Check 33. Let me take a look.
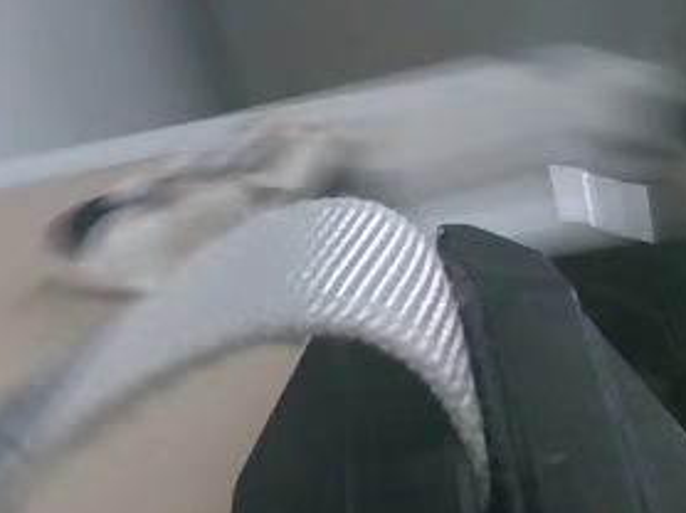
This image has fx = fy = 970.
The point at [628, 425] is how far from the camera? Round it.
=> 0.07 m
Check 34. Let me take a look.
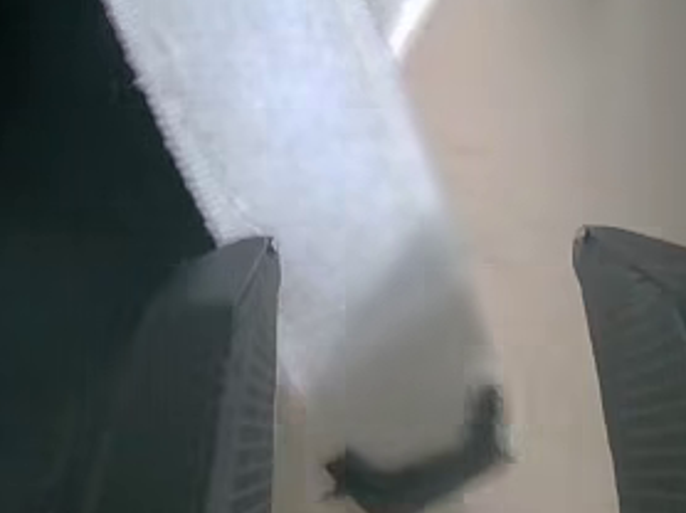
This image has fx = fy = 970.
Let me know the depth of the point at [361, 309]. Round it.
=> 0.10 m
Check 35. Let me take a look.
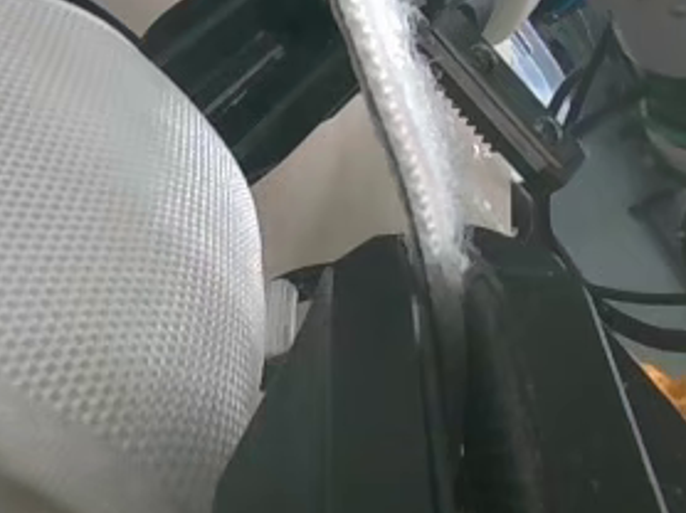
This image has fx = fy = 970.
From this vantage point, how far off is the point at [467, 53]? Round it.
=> 0.19 m
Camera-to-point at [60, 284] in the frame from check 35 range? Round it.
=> 0.09 m
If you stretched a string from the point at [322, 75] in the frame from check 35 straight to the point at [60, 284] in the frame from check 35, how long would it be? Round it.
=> 0.09 m
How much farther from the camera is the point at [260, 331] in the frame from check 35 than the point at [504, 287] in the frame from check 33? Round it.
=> 0.04 m
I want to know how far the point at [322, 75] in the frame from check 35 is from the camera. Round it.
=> 0.18 m
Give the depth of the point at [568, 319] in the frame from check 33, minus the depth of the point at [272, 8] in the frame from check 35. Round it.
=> -0.10 m
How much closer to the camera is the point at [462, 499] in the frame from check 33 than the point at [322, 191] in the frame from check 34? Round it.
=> 0.04 m
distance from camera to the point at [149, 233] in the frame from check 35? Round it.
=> 0.10 m
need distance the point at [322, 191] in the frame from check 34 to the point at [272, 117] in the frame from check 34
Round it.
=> 0.01 m
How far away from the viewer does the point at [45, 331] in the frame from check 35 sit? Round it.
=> 0.09 m
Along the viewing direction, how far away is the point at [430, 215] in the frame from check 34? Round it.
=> 0.10 m
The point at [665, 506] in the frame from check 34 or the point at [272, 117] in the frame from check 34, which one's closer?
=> the point at [665, 506] in the frame from check 34
